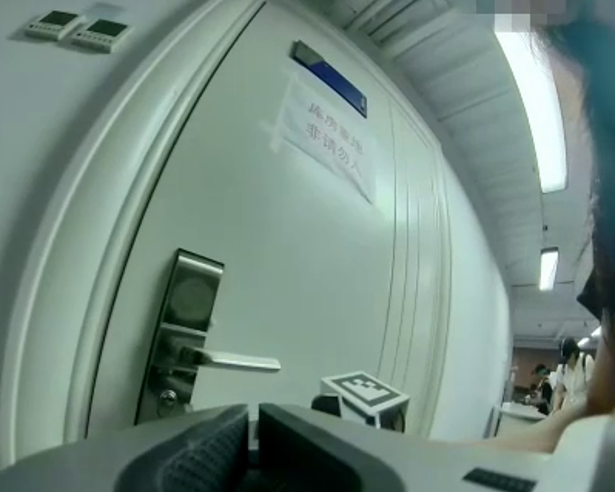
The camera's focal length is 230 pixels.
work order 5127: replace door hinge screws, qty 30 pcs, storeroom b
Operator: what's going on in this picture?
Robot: a gripper is in front of a pale door with a metal lever handle and a paper sign, with a long room stretching off to the right.
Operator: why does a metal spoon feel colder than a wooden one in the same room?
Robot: metal conducts heat away from your hand faster than wood does.
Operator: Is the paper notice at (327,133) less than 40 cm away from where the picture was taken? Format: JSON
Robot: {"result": false}
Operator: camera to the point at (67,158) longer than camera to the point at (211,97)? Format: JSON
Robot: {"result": false}
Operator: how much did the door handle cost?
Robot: i can't tell the handle's price from a photo.
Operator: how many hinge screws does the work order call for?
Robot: 30 pcs
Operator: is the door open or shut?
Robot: it looks shut
